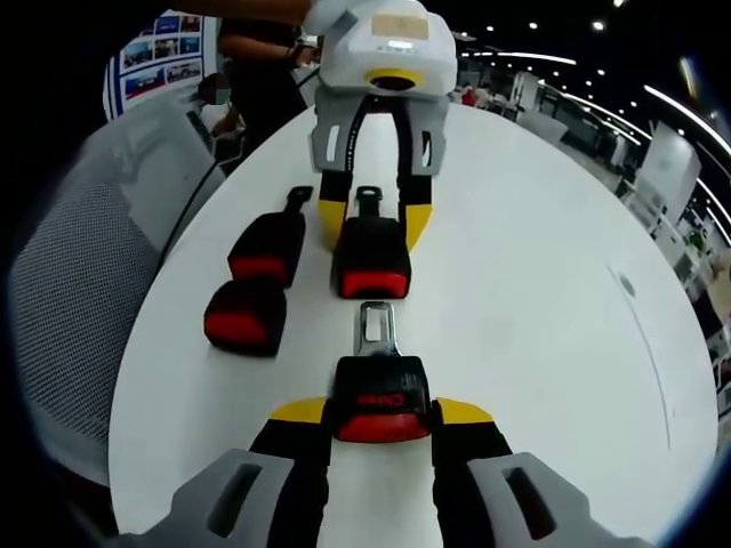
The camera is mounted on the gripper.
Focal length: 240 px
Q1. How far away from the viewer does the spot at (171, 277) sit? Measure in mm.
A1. I'd say 180 mm.

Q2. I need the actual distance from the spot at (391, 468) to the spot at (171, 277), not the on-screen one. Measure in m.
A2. 0.248 m

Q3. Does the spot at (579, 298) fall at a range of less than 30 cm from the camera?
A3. yes

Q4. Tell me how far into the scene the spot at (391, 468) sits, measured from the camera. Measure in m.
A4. It's roughly 0.106 m from the lens.

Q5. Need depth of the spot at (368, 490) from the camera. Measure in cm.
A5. The spot at (368, 490) sits about 9.7 cm away.

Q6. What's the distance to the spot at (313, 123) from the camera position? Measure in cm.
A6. It's about 51.5 cm away.

